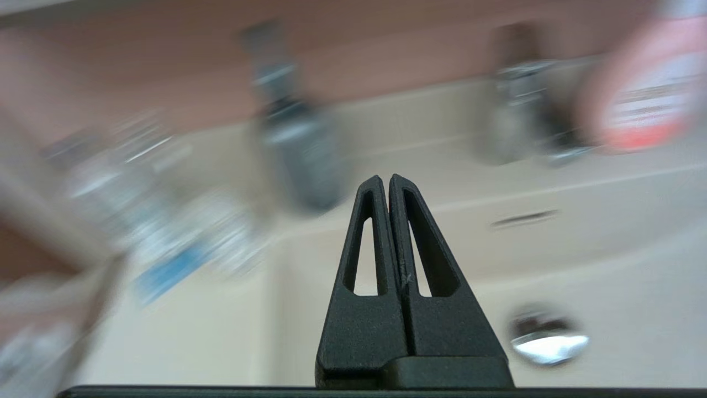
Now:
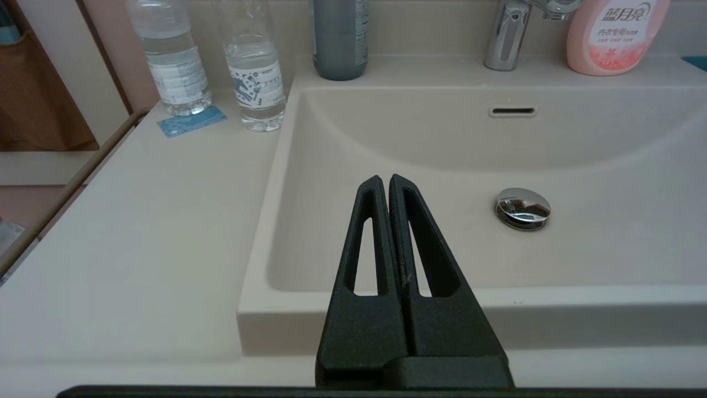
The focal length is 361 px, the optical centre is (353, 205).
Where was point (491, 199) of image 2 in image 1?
[506, 318]
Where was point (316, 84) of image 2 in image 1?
[293, 226]
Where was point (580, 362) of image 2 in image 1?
out of view
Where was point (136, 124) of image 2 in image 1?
[115, 275]
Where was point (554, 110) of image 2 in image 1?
[569, 204]
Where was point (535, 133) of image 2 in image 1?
[549, 230]
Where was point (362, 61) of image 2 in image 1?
[334, 191]
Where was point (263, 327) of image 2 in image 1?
out of view
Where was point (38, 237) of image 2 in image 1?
out of view
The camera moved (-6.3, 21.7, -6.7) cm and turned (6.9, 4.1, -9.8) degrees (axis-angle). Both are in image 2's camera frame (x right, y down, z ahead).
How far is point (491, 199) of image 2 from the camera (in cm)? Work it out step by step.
Match in image 1: (506, 318)
Lens distortion: small
With the camera's turn undone = (506, 318) rotated by (-6.9, -4.1, 9.8) degrees = (458, 387)
Shift in y = 387 - 199 = 188 px
Pixels from centre = 387 - 205 = 182 px
Depth = (focal length · move down - pixels from centre · move ahead) / shift = (361 · 21.7 - 182 · (-6.7)) / 188 = (7833.7 - (-1219.4)) / 188 = 9053.1 / 188 = 48.2 cm
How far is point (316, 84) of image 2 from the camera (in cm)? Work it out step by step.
Match in image 1: (293, 226)
Lens distortion: small
With the camera's turn undone = (293, 226) rotated by (-6.9, -4.1, 9.8) degrees = (259, 257)
Shift in y = 257 - 84 = 173 px
Pixels from centre = 257 - 205 = 52 px
Depth = (focal length · move down - pixels from centre · move ahead) / shift = (361 · 21.7 - 52 · (-6.7)) / 173 = (7833.7 - (-348.4)) / 173 = 8182.1 / 173 = 47.3 cm
